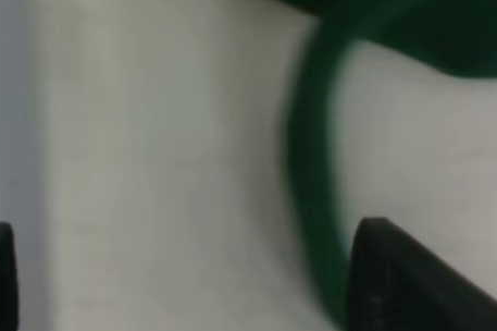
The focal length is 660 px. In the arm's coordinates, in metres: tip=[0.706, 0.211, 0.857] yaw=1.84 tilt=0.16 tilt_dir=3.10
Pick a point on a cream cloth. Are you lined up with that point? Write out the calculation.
Cream cloth: at (169, 169)
Spot straight below the gripper: (155, 109)
Error right in the image: about 0.004 m
Error up in the image: about -0.023 m
Image right, in the arm's axes = (cos(yaw), sin(yaw)) = (cos(1.84), sin(1.84)) = (-0.266, 0.964)
Image up, in the arm's axes = (-sin(yaw), cos(yaw)) = (-0.964, -0.266)
Move = error right * image right + error up * image up = 0.004 * (-0.266, 0.964) + (-0.023) * (-0.964, -0.266) = (0.021, 0.010) m
Target = tip + move = (0.706, 0.211) + (0.021, 0.010) = (0.727, 0.221) m
Length of the move = sqrt(0.021^2 + 0.010^2) = 0.023 m
Lined up (within 0.02 m)? 0.023 >= 0.02, so no
